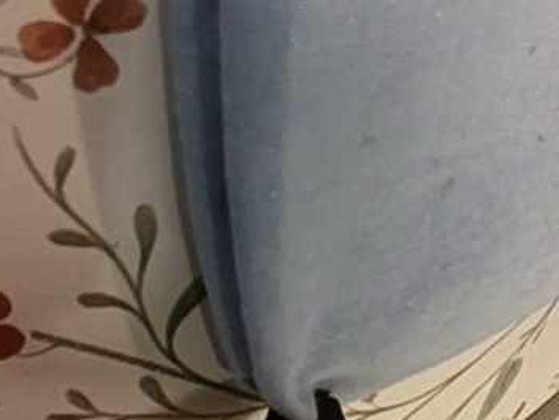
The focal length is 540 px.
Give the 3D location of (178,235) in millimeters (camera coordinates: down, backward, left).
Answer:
(4, -79, 15)

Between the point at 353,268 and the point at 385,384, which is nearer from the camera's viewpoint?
the point at 353,268

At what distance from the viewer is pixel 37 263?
0.07 metres

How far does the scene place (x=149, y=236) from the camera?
0.08 meters

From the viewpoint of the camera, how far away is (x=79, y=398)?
0.08m

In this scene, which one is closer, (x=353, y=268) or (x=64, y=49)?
(x=64, y=49)

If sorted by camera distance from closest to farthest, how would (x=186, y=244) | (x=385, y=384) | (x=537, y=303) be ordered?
(x=186, y=244), (x=385, y=384), (x=537, y=303)

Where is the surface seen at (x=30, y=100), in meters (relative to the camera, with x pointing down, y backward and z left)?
(-0.013, -0.060, 0.031)

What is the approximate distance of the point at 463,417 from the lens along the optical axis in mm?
158

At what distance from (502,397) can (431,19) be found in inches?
5.58

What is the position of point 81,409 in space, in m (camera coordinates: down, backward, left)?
(0.034, -0.083, 0.033)

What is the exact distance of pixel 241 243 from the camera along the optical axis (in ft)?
0.26

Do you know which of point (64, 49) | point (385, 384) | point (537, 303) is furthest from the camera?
point (537, 303)

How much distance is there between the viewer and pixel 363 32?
0.07 meters

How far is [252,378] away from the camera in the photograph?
97mm

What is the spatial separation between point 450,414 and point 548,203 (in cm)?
7.2

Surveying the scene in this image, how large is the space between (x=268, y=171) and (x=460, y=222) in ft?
0.16

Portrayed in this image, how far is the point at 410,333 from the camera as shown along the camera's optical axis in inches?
4.40

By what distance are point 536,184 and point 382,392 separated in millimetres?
61

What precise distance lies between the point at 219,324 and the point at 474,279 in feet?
0.20

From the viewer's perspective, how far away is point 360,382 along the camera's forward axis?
110 mm

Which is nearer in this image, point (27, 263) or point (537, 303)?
point (27, 263)

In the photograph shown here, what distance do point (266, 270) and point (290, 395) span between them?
0.03m
